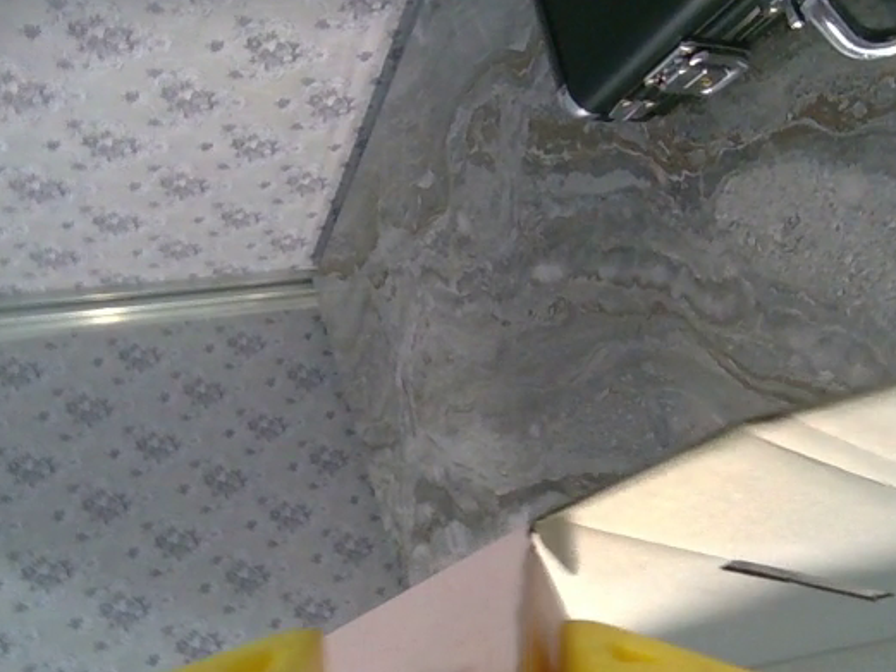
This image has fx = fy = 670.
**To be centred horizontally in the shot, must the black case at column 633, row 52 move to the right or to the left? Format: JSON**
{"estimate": "left"}

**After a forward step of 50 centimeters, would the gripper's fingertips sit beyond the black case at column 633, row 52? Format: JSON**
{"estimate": true}

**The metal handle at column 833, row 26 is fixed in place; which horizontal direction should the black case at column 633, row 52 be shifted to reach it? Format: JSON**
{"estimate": "right"}

